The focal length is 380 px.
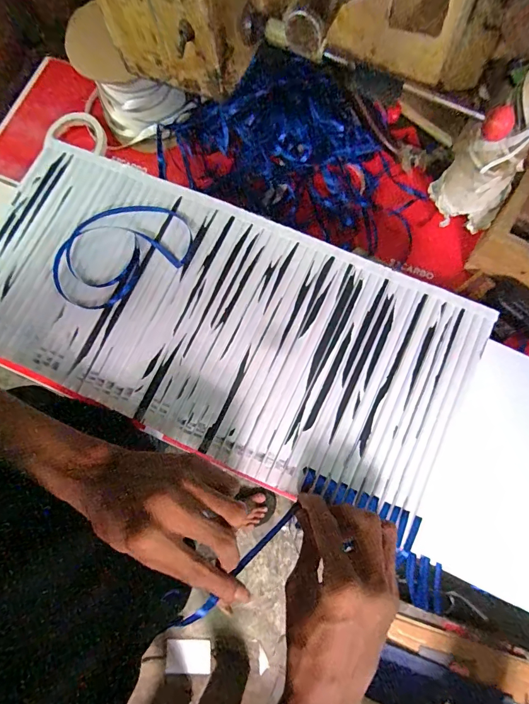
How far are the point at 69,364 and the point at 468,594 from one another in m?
1.278

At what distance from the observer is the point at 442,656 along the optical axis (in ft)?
2.881

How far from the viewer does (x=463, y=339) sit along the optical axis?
0.344m

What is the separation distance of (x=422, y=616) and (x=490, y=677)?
0.663ft

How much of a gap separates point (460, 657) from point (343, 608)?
1012mm

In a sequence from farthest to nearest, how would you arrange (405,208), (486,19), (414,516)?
(405,208), (486,19), (414,516)

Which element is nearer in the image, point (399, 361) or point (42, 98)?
point (399, 361)

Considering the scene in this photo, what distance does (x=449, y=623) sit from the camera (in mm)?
912

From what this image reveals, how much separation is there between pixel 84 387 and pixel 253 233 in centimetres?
21.7

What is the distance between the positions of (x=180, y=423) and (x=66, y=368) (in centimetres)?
12.3

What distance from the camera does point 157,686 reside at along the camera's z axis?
1.008 meters

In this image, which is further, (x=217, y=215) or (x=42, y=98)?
(x=42, y=98)

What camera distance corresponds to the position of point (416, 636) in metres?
0.909

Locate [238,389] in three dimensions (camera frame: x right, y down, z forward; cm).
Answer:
(-2.3, 3.7, 34.8)

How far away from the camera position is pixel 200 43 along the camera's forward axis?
376 mm

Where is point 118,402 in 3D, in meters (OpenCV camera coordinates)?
(-0.132, 0.049, 0.351)

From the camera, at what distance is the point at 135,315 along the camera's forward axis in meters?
0.380

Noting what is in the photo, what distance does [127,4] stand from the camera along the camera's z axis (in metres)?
0.378

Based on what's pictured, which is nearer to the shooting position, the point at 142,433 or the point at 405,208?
the point at 142,433

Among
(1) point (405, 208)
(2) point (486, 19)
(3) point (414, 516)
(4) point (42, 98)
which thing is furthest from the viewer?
(4) point (42, 98)

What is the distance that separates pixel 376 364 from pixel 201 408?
16.4cm

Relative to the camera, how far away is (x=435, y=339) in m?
0.344

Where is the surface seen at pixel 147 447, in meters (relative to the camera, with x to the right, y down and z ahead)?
(-0.103, 0.087, 0.335)
